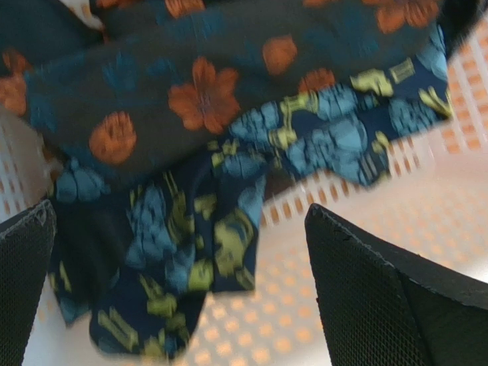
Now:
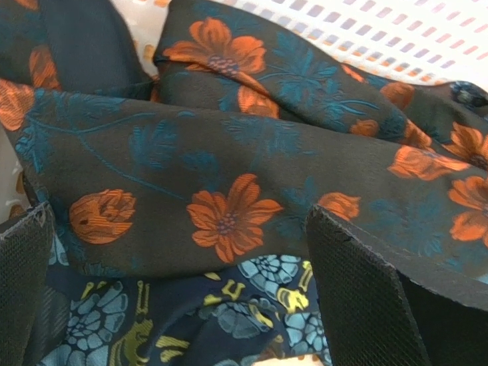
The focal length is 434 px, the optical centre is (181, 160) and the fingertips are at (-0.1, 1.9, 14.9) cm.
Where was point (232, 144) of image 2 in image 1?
[176, 44]
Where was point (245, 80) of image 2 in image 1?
out of view
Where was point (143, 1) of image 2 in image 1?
out of view
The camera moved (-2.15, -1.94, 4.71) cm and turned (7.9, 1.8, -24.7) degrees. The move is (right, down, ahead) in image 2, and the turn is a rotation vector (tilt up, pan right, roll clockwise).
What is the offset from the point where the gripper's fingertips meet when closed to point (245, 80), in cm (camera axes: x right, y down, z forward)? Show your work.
Same point in image 1: out of view, so can't triangulate
Depth by eye ≈ 21.1 cm
Right of the camera = (x - centre x) * depth / focal length = (245 - 181) * 21.1 / 434 = 3.1 cm
Down from the camera = (y - centre y) * depth / focal length = (80 - 160) * 21.1 / 434 = -3.9 cm
Offset = (right, down, depth) - fingertips = (3.1, -3.9, 21.1) - (-0.1, 1.9, 14.9) = (3.2, -5.8, 6.2) cm
Would closing now pinch that exact spot? no
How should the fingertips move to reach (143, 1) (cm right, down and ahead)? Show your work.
Same point in image 1: out of view, so can't triangulate
Depth by eye ≈ 22.7 cm
Right of the camera = (x - centre x) * depth / focal length = (143 - 181) * 22.7 / 434 = -2.0 cm
Down from the camera = (y - centre y) * depth / focal length = (1 - 160) * 22.7 / 434 = -8.3 cm
Offset = (right, down, depth) - fingertips = (-2.0, -8.3, 22.7) - (-0.1, 1.9, 14.9) = (-1.9, -10.2, 7.8) cm
Would closing now pinch that exact spot? no
